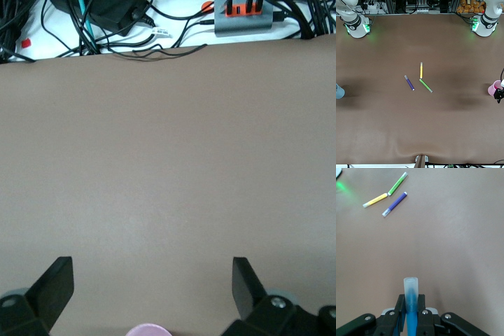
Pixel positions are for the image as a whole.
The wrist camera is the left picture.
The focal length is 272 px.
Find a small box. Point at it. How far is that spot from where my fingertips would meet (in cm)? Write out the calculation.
Where the fingertips would meet: pixel (153, 273), depth ≈ 16.4 cm
Small box: pixel (241, 17), depth ≈ 43.8 cm
Forward = object depth − fingertip depth = 43.8 − 16.4 = 27.4 cm
Right of the fingertips ≈ 12.7 cm
Down from the fingertips ≈ -31.3 cm
Total distance = √(forward² + right² + down²) = √(27.4² + 12.7² + (-31.3)²) = 43.5 cm
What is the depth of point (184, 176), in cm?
40.9
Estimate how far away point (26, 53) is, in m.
0.526
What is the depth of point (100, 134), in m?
0.451
